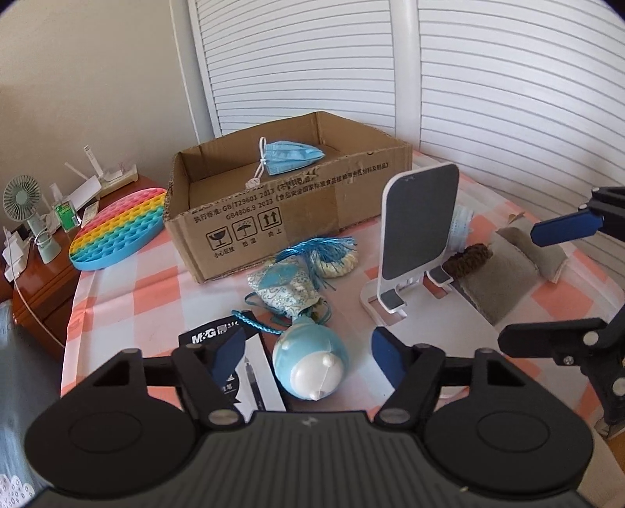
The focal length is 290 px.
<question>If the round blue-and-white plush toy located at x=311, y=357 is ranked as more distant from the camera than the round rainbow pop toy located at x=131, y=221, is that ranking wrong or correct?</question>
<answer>wrong</answer>
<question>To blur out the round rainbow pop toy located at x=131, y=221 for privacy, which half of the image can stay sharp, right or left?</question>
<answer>right</answer>
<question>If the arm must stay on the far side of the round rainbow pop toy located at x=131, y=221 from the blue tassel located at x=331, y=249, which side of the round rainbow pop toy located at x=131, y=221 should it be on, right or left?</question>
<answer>left</answer>
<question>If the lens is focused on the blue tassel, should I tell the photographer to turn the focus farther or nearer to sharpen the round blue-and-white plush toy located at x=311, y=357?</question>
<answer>nearer</answer>
